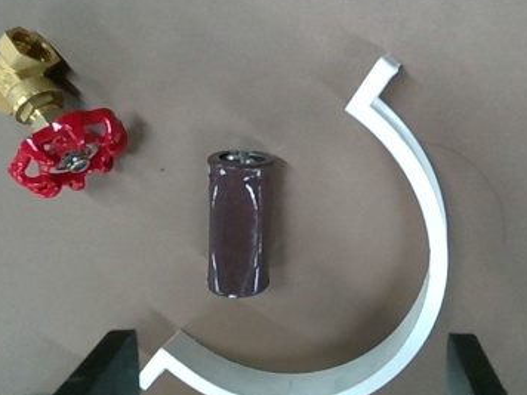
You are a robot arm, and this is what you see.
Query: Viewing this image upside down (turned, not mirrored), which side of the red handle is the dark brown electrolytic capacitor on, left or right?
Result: left
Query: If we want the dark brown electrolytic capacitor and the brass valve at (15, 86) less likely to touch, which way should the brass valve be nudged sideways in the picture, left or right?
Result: left
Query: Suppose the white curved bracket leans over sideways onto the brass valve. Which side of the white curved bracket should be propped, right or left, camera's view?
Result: left
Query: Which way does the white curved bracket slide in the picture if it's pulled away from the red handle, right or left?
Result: right
